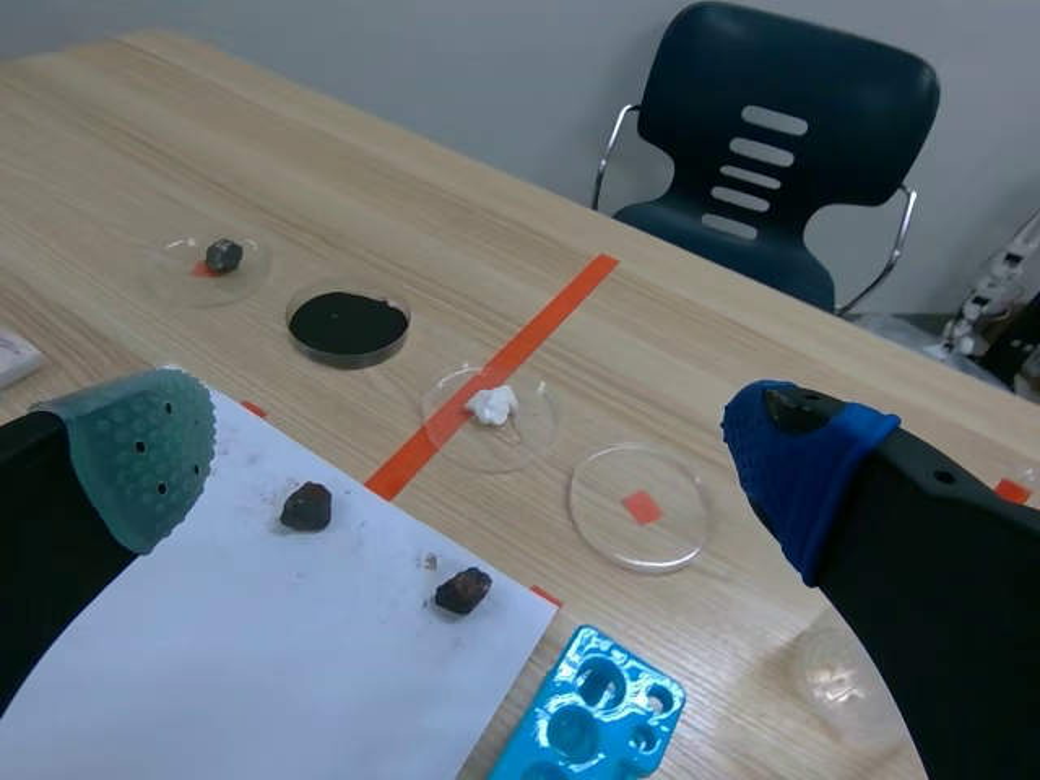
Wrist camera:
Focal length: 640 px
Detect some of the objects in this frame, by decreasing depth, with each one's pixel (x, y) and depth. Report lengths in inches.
dark blue chair: [766, 122]; 42.2 in
clear petri dish: [174, 272]; 19.0 in
dark rock: [225, 255]; 18.8 in
petri dish with black powder: [337, 324]; 18.3 in
clear petri dish: [532, 431]; 16.8 in
clear petri dish: [642, 507]; 15.6 in
dark rock: [309, 509]; 13.6 in
dark rock: [462, 593]; 12.7 in
white paper sheet: [298, 623]; 12.5 in
blue plastic block: [602, 712]; 9.5 in

